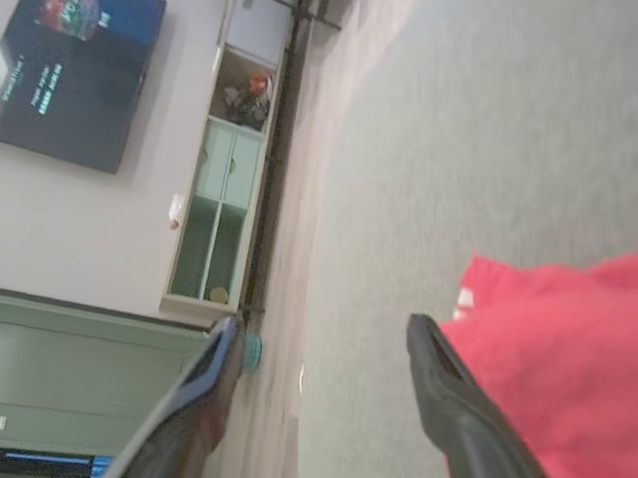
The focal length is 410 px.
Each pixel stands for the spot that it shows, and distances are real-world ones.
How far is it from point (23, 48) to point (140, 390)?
2.207 m

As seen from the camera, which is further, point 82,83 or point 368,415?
point 82,83

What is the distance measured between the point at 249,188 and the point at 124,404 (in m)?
1.815

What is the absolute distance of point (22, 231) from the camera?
2.160 metres

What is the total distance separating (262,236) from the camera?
2611 millimetres

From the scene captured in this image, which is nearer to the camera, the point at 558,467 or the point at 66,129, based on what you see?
the point at 558,467

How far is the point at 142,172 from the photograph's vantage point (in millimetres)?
2459

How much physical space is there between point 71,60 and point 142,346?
1.838m

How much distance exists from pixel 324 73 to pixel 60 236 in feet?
5.399

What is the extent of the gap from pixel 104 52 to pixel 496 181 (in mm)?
2850

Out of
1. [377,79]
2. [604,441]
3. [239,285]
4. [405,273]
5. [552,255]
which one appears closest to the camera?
[604,441]

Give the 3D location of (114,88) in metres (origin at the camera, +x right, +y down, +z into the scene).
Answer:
(-1.181, -0.866, 2.467)

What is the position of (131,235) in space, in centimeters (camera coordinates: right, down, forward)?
(-107.1, -1.8, 234.5)

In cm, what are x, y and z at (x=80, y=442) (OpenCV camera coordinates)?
(-164.0, 138.7, 261.7)

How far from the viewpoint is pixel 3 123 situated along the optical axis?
86.56 inches

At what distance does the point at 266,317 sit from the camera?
2.114 m

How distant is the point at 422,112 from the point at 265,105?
93.59 inches

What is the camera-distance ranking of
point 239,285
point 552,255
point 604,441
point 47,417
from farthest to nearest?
point 47,417 > point 239,285 > point 552,255 > point 604,441

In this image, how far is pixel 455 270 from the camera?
8.89 inches

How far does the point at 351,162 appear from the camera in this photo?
448 mm

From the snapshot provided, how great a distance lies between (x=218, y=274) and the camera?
223.8 cm

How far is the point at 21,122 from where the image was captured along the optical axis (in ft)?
7.316

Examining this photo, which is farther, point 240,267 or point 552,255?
point 240,267
